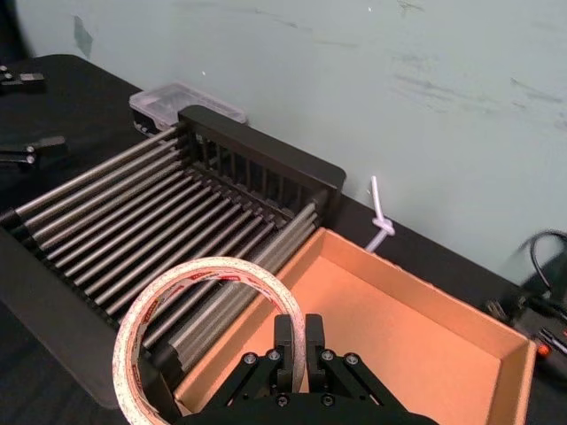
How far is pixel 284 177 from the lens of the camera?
1.185ft

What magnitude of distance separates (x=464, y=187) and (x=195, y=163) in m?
0.313

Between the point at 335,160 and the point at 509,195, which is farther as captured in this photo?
the point at 335,160

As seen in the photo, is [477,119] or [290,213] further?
[290,213]

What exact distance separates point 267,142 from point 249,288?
165mm

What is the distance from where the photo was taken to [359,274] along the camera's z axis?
13.86 inches

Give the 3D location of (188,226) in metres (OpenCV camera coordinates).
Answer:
(-0.109, 0.009, 0.390)

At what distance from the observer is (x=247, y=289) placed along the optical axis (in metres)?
0.270

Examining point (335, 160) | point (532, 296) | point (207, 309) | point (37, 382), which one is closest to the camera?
point (207, 309)

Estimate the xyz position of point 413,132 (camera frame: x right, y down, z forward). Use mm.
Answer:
(130, -88, 356)

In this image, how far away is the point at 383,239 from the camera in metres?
0.398

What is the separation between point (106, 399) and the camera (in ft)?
0.601

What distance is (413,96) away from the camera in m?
0.336

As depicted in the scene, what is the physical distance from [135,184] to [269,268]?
0.206 meters

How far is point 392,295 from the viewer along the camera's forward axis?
13.39 inches

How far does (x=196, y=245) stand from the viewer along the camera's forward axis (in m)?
0.363

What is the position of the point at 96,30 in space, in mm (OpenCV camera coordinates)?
(-351, -347, 639)

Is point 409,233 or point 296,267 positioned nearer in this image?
point 296,267

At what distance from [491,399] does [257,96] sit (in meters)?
0.416

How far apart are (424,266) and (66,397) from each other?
1.132 ft

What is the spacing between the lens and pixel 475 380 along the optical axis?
0.288 meters

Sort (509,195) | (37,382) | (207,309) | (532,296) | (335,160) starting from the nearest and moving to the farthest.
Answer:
(207,309) < (37,382) < (532,296) < (509,195) < (335,160)

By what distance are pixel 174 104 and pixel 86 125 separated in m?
0.158
